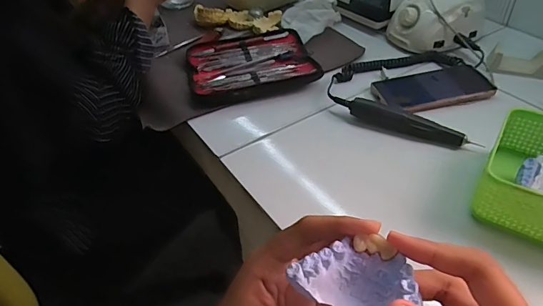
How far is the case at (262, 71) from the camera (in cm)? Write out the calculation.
Opposite edges: (189, 87), (318, 62)
True size: about 21.1 cm
Apparent size = sqrt((318 - 189)^2 + (87 - 62)^2) = 131 px
Focal length: about 410 px
Depth = focal length * true size / apparent size = 410 * 21.1 / 131 = 66.0 cm
